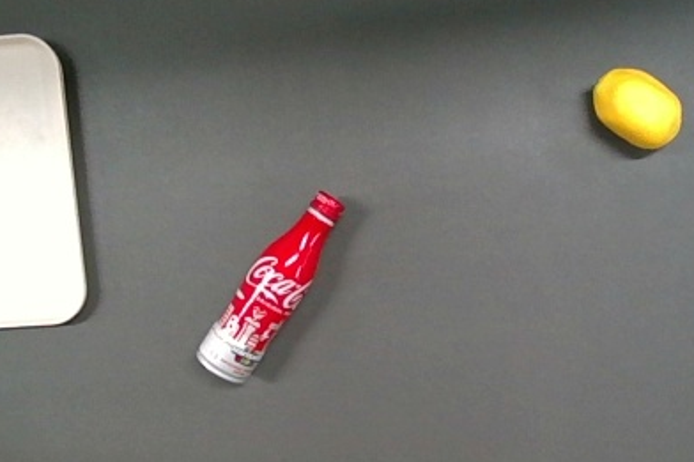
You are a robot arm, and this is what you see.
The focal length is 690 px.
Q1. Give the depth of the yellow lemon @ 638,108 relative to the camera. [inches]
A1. about 23 in

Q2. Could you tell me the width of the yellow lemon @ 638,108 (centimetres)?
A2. about 6 cm

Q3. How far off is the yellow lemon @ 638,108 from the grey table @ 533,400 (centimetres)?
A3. about 28 cm

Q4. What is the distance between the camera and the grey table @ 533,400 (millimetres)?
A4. about 655 mm

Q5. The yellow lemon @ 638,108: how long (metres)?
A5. about 0.08 m

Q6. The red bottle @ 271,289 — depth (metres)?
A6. about 0.60 m

